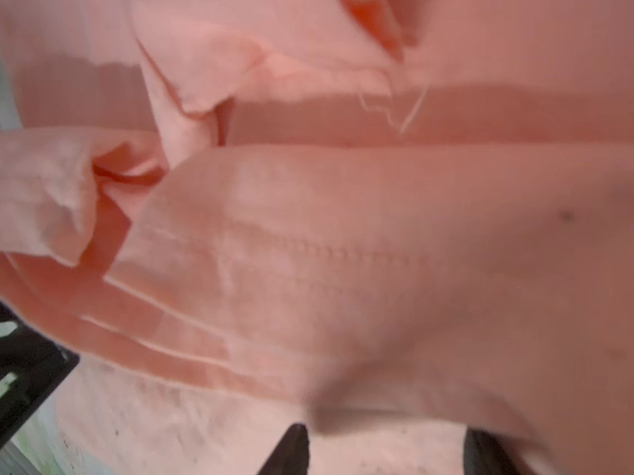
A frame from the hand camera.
(1) Camera distance of point (292, 60) in centimeters?
Solution: 8.4cm.
(2) Depth reading at point (566, 39) in centimeters?
Solution: 5.7cm.
(3) Point (589, 35) or point (244, 20), farther from camera?
Solution: Point (244, 20).
(4) How far from the camera would you say point (205, 361) is in centimeters?
Solution: 11.3cm.
(5) How far does the camera sit from point (154, 90) in centimeters?
Solution: 10.2cm.
(6) What's the distance from my viewpoint to point (233, 133) in centimeters?
Solution: 10.2cm.
